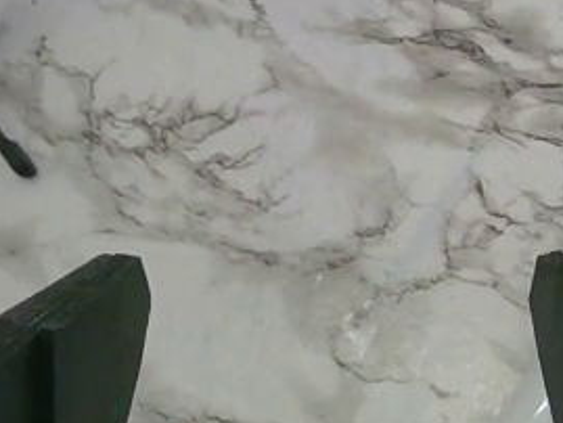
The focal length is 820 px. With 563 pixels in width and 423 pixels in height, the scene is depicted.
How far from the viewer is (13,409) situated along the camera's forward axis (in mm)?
100

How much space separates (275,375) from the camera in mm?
352

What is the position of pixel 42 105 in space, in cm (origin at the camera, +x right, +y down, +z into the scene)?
(-13.0, -5.9, 46.7)

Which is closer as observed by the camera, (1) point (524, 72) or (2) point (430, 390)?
(2) point (430, 390)

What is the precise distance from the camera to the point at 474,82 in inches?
14.81

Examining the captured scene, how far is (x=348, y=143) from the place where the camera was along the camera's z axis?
0.39 m

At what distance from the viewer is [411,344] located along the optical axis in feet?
1.10

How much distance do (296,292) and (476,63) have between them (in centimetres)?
13.6

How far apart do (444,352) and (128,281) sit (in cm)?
21.2

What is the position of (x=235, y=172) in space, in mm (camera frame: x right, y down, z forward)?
(-21, -19, 403)

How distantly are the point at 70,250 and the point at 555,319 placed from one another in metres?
0.32

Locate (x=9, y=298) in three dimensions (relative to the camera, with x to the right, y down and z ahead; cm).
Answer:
(-13.1, 4.2, 41.9)

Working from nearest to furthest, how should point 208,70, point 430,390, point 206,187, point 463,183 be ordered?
point 430,390
point 463,183
point 206,187
point 208,70

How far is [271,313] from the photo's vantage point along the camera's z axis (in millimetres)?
365

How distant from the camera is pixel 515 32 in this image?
0.38 meters

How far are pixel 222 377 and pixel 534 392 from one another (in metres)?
0.14

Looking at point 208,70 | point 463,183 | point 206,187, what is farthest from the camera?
point 208,70

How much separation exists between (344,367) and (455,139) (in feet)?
0.37

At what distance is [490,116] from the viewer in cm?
36.6

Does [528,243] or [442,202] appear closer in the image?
[528,243]

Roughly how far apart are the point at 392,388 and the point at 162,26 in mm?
244

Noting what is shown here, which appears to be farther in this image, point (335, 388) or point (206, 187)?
point (206, 187)

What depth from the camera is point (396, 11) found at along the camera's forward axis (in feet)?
1.34
